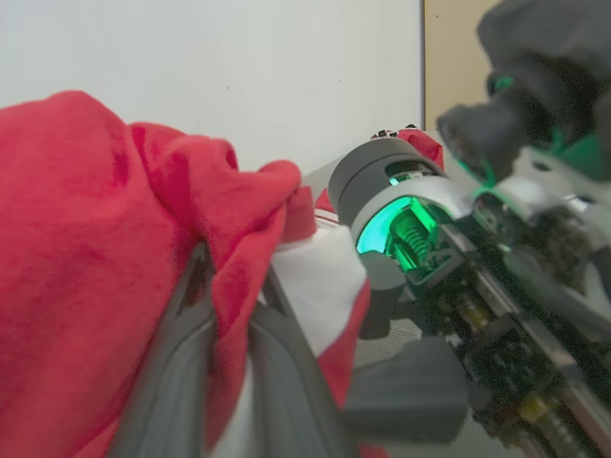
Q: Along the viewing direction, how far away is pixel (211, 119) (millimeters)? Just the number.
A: 759
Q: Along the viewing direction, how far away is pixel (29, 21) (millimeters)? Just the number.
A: 472
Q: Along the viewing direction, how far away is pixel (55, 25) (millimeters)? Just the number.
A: 501
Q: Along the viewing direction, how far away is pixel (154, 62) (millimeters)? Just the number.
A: 636
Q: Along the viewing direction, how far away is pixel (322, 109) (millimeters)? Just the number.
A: 1034
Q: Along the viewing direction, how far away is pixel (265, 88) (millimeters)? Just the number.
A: 865
